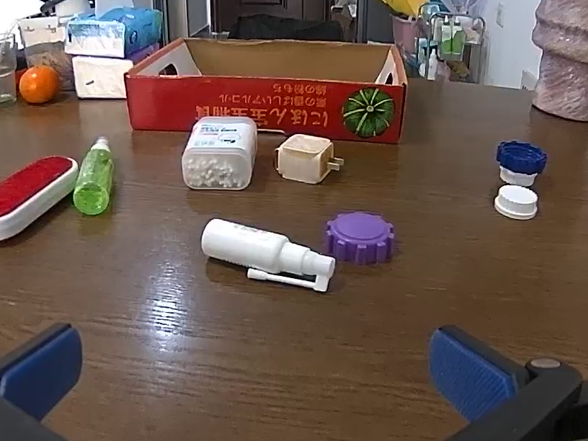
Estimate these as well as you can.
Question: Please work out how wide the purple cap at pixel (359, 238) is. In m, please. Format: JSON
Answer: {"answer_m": 0.051}

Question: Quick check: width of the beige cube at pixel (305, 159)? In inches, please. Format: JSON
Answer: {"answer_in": 2.4}

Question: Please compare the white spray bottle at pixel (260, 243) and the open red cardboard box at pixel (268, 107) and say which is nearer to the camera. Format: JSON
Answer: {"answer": "white spray bottle"}

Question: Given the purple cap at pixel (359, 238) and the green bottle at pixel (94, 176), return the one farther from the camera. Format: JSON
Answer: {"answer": "green bottle"}

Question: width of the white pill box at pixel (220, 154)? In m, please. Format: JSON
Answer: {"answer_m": 0.066}

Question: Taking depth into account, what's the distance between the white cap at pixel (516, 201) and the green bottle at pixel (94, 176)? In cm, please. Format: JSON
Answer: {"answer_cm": 37.4}

